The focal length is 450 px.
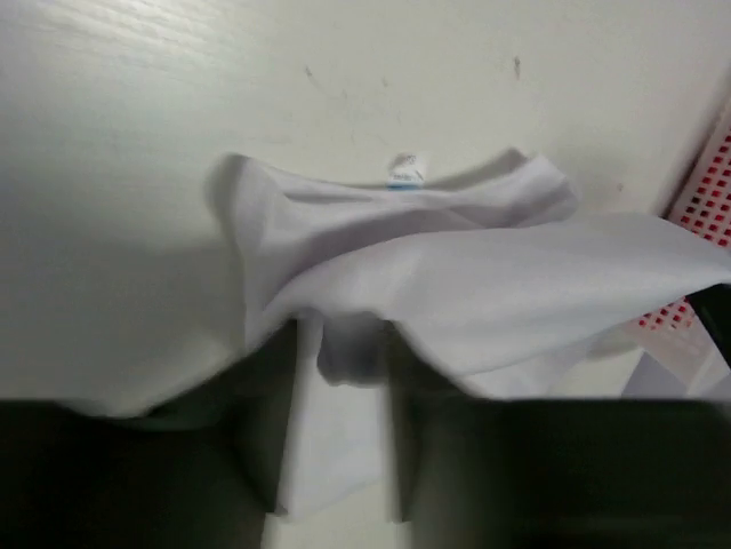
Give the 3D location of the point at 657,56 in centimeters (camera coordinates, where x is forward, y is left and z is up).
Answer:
(31.7, -21.5, 15.9)

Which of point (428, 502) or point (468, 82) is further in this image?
point (468, 82)

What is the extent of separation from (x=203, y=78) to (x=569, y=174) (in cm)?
26.2

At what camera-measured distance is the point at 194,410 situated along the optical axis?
0.076 m

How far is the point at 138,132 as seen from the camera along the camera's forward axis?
0.136 metres

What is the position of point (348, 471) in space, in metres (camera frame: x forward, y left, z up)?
(0.293, 0.005, -0.126)

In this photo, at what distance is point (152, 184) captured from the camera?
14.5cm

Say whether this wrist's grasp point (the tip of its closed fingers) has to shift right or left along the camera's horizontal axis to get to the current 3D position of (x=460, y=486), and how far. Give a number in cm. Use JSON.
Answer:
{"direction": "right", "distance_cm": 1.9}

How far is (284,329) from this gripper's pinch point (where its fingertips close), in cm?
1.8

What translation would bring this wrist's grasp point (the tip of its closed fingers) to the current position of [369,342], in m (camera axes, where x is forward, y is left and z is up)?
(0.009, -0.010, -0.006)

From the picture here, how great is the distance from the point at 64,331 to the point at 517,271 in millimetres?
176

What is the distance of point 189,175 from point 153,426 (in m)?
0.111

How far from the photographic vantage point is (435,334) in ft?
0.608

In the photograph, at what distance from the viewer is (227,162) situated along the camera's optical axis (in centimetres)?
15.8

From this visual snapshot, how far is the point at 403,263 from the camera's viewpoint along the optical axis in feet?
0.594

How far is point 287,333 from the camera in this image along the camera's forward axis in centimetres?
15.1

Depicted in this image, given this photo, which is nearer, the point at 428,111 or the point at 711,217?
the point at 428,111

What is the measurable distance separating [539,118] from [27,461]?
0.283 meters

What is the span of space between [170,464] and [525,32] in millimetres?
245

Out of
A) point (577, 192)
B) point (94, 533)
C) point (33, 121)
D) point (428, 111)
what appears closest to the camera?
point (94, 533)

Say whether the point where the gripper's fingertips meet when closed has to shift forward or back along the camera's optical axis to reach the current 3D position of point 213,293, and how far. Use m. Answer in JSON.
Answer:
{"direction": "forward", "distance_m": 0.028}

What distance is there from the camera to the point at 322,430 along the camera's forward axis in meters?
0.245

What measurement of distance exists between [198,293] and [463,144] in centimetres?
14.9

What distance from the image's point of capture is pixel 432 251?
0.189m

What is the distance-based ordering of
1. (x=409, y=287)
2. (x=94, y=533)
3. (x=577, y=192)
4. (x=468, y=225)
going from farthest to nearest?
(x=577, y=192)
(x=468, y=225)
(x=409, y=287)
(x=94, y=533)

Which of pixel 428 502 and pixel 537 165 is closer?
pixel 428 502

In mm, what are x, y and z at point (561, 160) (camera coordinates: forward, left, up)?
(298, -137, 79)
